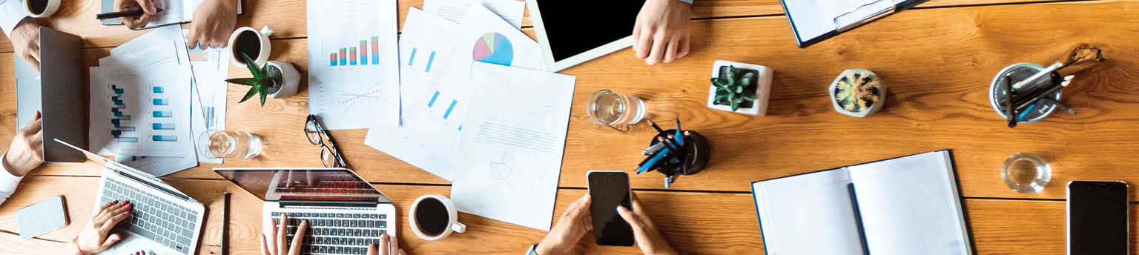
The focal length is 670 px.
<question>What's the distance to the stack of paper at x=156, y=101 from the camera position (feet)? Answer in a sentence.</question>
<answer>The camera sees the stack of paper at x=156, y=101 at a depth of 4.5 ft.</answer>
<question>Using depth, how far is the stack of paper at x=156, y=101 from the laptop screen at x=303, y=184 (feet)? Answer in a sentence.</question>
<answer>The laptop screen at x=303, y=184 lies at a distance from the stack of paper at x=156, y=101 of about 1.4 ft.</answer>
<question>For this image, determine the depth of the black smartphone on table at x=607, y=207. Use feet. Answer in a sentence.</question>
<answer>The black smartphone on table at x=607, y=207 is at a depth of 3.7 ft.</answer>
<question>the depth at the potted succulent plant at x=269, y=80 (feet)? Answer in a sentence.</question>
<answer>The scene depth at the potted succulent plant at x=269, y=80 is 4.0 ft.</answer>
